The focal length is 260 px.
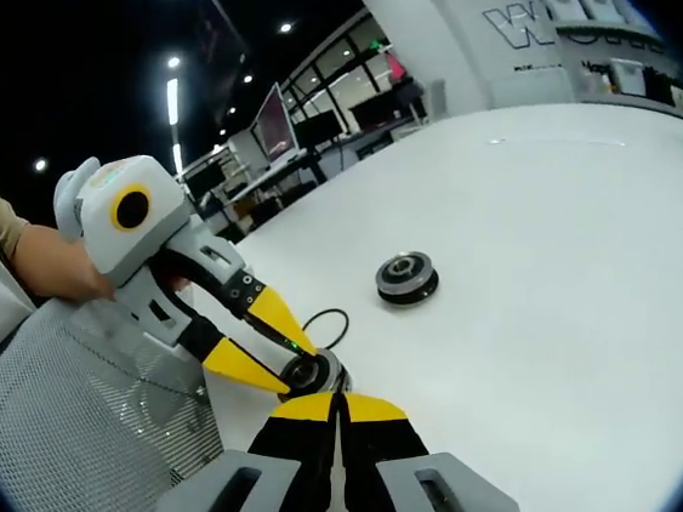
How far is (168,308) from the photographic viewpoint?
0.12m

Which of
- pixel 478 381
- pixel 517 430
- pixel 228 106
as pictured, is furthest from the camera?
pixel 228 106

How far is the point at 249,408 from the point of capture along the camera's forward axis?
148 millimetres

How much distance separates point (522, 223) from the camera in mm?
178

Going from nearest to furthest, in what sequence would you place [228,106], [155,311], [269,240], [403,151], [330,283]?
[155,311] < [330,283] < [269,240] < [403,151] < [228,106]

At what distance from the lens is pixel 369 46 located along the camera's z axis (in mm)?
2479

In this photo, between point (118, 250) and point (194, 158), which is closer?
point (118, 250)

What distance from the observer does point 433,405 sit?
10.2cm

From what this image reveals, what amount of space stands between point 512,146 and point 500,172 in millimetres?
140

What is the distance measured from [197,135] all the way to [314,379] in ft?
15.83

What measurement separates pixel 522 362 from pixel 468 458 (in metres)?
0.05

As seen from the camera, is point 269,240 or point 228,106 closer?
point 269,240

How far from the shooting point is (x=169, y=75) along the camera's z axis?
5.609 ft

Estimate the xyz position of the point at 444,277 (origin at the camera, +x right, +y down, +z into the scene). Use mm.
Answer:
(75, 15, 176)

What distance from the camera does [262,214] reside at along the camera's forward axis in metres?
3.24

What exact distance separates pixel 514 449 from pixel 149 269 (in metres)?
0.22

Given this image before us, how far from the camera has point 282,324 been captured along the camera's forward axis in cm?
13.8

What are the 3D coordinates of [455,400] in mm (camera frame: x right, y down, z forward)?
(54, 68, 98)

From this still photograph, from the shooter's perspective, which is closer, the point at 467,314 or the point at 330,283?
the point at 467,314

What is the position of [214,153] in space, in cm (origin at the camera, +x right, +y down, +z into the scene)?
(-248.8, -203.2, 430.9)

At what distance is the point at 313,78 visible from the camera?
11.053 feet

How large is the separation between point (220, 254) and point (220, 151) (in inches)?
203.22

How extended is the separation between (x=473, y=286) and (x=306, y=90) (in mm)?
4511
